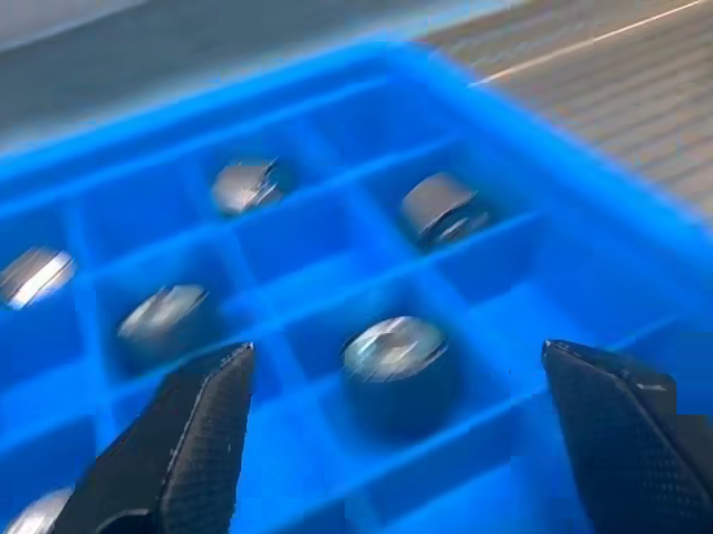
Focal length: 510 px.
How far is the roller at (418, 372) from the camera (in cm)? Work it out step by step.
Real span ≈ 3.4 cm
Edge pixels: (348, 396), (457, 360)
Apparent span = √((457 - 348)² + (396 - 360)²) = 115 px
Depth = focal length × real span / apparent span = 510 × 3.4 / 115 = 15.1 cm
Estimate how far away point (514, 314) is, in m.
0.186
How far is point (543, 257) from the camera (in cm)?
17.6
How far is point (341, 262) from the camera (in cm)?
20.9
